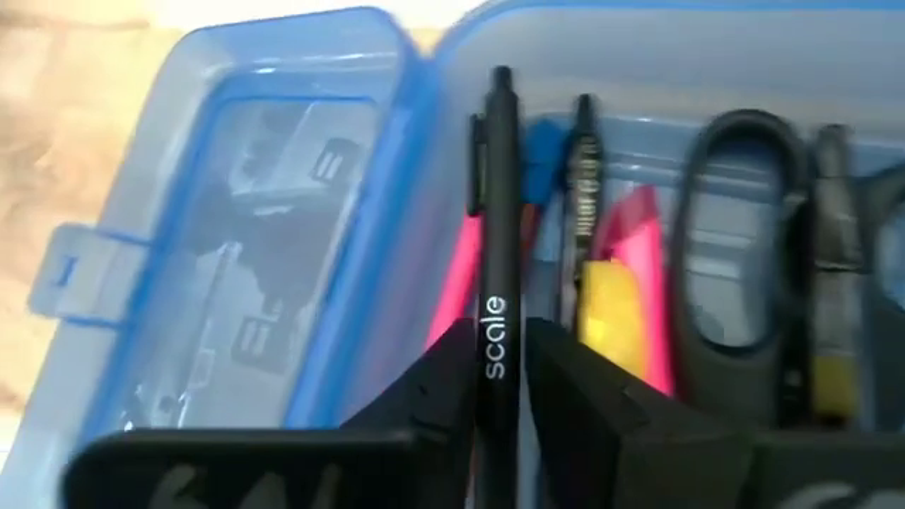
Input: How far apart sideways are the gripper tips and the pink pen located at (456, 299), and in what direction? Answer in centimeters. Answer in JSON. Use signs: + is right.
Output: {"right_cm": -1.1}
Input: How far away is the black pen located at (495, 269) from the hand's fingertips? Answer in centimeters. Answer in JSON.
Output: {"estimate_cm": 2.2}
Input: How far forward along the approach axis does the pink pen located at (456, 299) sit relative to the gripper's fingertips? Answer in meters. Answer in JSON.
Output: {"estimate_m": 0.012}
